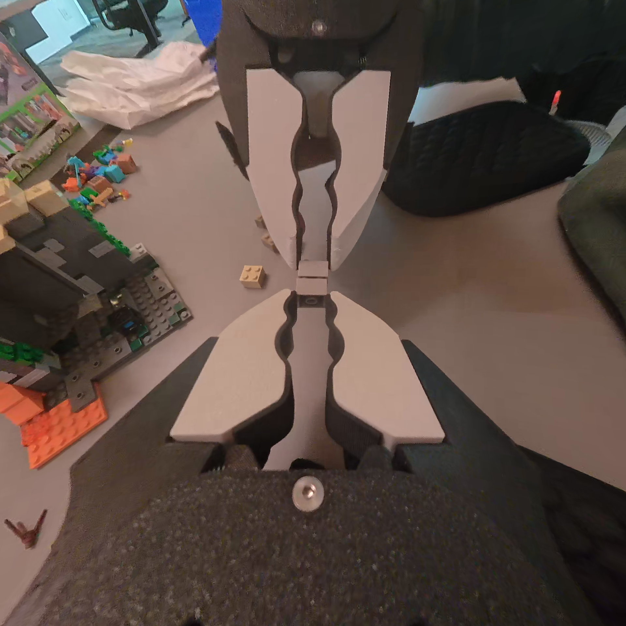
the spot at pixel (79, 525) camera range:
47 millimeters.
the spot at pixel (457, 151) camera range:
245 millimeters.
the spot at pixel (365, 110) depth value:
123 millimeters.
